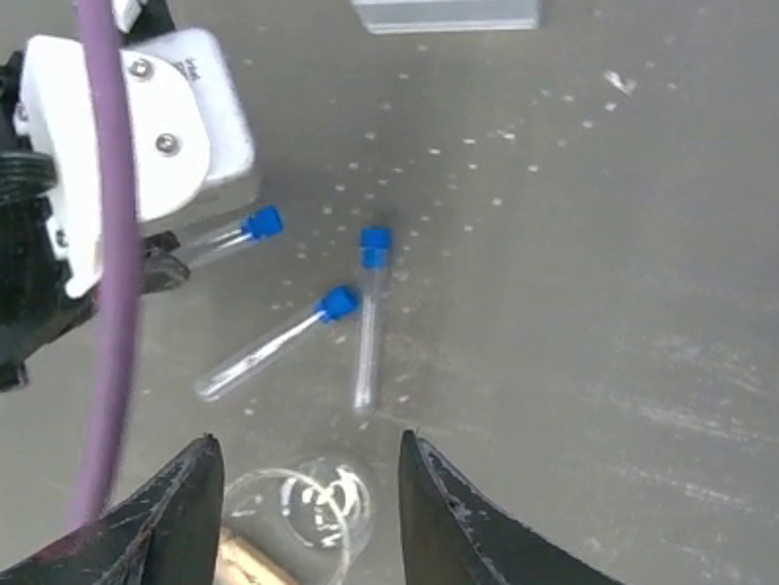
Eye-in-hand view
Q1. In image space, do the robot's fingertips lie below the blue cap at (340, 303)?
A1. Yes.

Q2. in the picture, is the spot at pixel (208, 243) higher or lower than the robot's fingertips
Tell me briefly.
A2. In the picture, the spot at pixel (208, 243) appears higher than the robot's fingertips.

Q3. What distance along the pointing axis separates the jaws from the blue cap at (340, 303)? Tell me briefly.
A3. To be level with the blue cap at (340, 303), the gripper must still advance 0.160 meters.

